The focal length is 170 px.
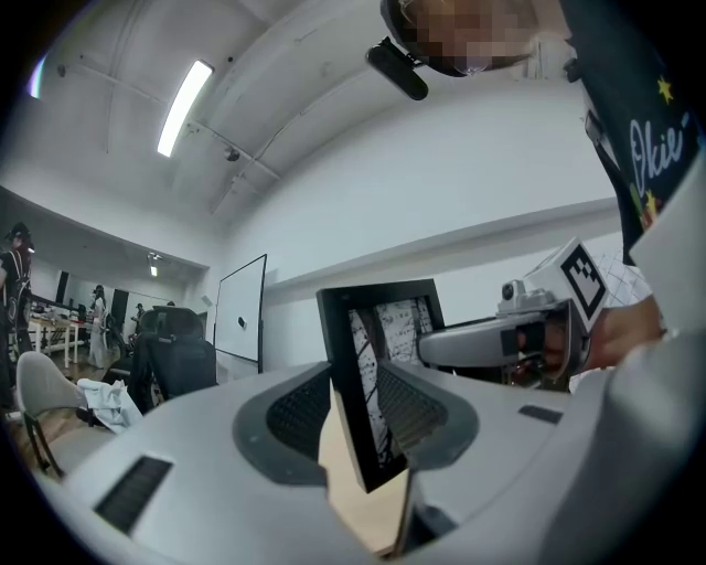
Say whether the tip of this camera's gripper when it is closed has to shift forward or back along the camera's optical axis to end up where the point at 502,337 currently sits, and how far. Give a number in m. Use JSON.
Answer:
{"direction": "back", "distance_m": 0.018}

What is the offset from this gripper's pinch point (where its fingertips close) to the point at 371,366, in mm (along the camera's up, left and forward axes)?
(-8, -5, 3)

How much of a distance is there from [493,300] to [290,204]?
1.843 meters

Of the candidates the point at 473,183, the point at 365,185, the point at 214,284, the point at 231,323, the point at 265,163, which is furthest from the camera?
the point at 214,284

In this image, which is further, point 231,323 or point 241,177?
point 241,177

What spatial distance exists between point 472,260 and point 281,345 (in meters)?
1.593

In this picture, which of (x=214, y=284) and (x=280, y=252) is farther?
(x=214, y=284)

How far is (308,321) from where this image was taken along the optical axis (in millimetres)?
1285

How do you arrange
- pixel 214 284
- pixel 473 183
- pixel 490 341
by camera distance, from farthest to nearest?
1. pixel 214 284
2. pixel 473 183
3. pixel 490 341

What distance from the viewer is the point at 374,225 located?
3.210 feet

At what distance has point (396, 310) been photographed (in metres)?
0.130

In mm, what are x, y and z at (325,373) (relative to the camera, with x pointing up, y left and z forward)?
(-58, 17, 96)

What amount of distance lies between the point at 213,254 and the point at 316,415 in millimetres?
3368

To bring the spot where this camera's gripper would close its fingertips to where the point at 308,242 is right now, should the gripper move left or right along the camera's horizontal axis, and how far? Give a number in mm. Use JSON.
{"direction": "left", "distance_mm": 361}

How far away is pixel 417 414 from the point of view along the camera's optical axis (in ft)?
0.229

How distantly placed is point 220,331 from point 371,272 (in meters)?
1.835

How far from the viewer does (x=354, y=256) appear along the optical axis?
1005 millimetres

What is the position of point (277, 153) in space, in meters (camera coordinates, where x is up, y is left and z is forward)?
(1.560, 0.917, 1.615)

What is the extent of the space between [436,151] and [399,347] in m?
1.282

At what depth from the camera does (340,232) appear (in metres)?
1.110

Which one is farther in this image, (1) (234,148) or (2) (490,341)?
(1) (234,148)

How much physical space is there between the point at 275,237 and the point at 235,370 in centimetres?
182.8

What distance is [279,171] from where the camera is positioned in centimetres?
186.3

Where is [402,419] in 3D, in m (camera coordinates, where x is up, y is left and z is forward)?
(-0.083, -0.029, 0.081)

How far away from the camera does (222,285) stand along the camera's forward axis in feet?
5.887

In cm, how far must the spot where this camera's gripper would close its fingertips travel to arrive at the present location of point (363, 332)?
1.8

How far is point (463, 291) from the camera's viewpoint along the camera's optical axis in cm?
77.4
